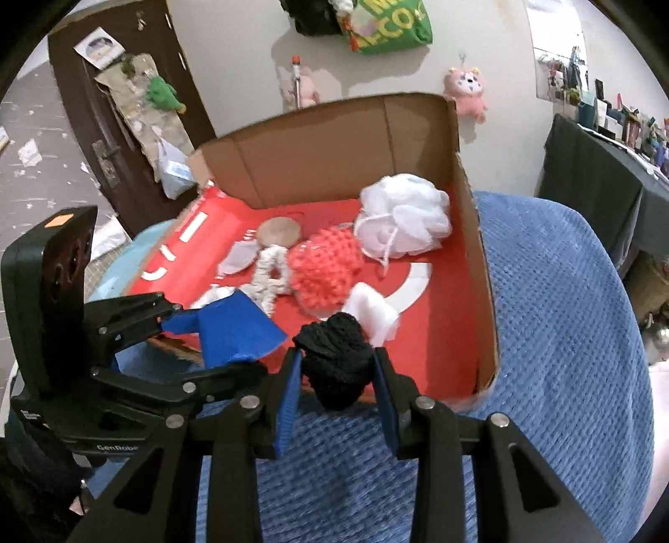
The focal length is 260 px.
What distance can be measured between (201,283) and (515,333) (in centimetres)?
33.9

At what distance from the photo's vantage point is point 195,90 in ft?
3.27

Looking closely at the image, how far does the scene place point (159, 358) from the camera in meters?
0.23

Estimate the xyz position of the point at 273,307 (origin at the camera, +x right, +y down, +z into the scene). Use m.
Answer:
(-0.056, 0.016, 0.230)

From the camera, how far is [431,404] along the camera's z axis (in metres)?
0.07

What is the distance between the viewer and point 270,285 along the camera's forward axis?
22.5 centimetres

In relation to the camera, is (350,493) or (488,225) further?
(488,225)

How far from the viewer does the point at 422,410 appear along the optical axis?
0.07 m

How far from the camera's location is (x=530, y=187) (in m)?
0.92

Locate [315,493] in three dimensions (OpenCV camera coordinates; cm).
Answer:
(-1.3, 13.2, 12.7)

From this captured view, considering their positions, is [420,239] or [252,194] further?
[252,194]

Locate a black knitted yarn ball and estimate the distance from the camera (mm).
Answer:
[339,359], 106 mm

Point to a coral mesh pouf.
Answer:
(326,267)

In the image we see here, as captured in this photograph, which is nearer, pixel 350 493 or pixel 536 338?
pixel 350 493

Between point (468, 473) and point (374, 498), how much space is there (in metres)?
0.06

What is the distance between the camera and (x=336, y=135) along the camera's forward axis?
26.5 cm

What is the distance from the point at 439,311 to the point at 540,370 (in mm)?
97

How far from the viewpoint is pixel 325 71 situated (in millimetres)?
835

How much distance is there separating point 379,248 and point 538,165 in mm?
1216
